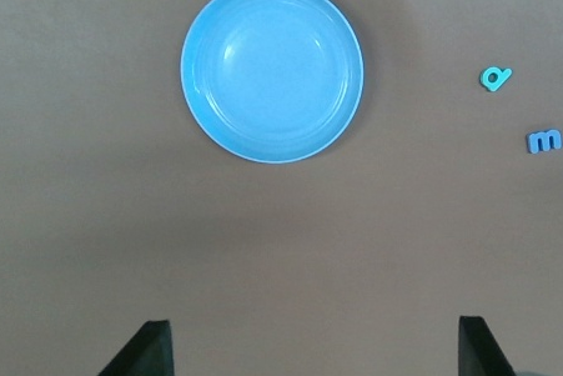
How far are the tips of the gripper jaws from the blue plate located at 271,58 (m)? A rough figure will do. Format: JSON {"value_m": 0.41}
